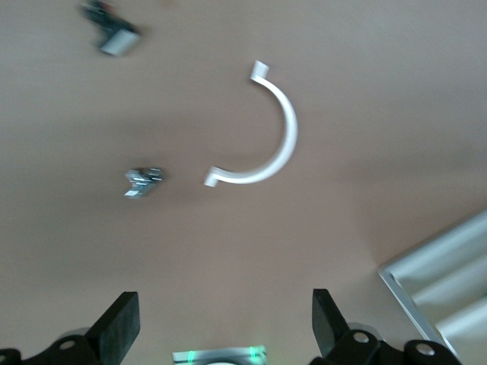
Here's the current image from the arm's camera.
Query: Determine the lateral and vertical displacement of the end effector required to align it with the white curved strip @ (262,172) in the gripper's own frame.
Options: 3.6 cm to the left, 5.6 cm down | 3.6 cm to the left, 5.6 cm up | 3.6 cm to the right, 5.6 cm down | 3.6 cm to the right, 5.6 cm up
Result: 3.6 cm to the right, 5.6 cm up
